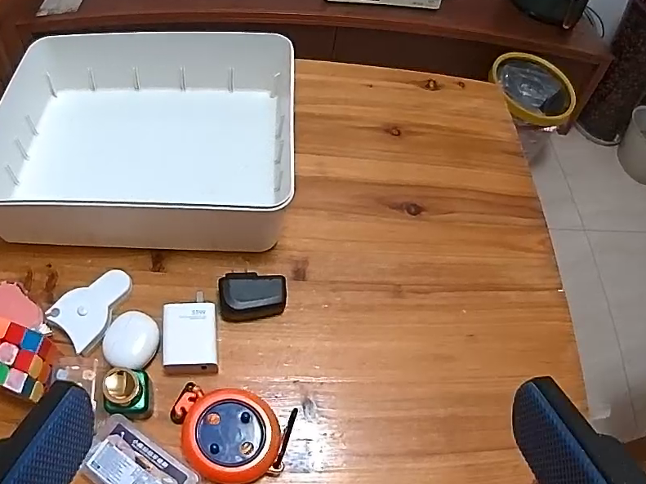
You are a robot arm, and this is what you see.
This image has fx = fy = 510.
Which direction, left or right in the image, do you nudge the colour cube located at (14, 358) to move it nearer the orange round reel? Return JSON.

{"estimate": "right"}

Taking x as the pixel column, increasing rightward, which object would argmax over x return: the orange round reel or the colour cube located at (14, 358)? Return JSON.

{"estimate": "the orange round reel"}

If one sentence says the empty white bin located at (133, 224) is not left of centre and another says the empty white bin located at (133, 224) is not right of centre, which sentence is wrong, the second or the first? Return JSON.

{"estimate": "the first"}

